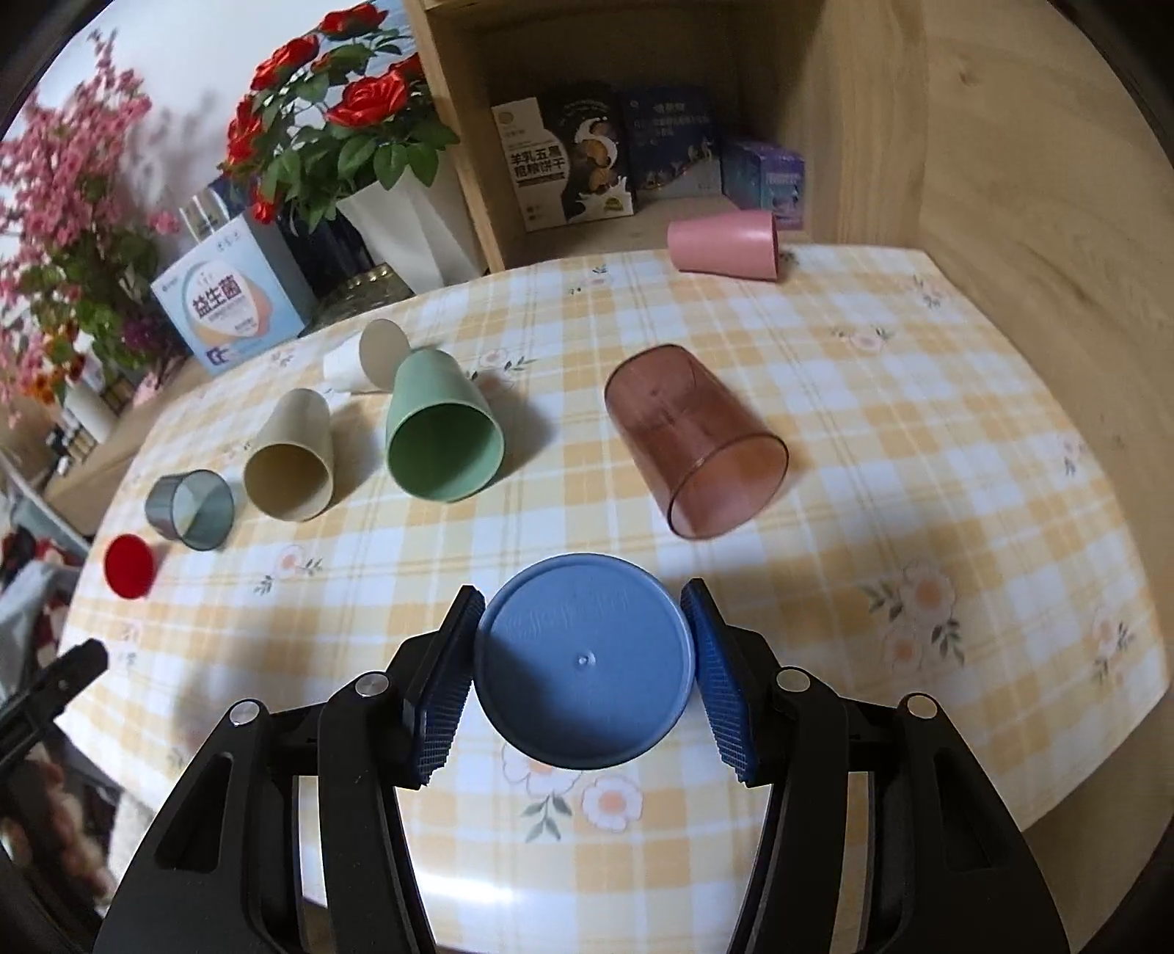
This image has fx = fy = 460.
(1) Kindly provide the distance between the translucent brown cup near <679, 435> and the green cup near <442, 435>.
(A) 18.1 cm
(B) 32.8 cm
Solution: A
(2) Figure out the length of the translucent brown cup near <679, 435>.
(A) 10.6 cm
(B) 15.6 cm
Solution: A
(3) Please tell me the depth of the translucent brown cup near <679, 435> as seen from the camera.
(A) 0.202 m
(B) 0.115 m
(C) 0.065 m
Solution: A
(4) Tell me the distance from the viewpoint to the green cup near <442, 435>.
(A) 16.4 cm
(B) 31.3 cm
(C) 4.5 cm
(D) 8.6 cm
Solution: B
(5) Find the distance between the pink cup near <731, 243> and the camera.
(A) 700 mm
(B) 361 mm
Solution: B
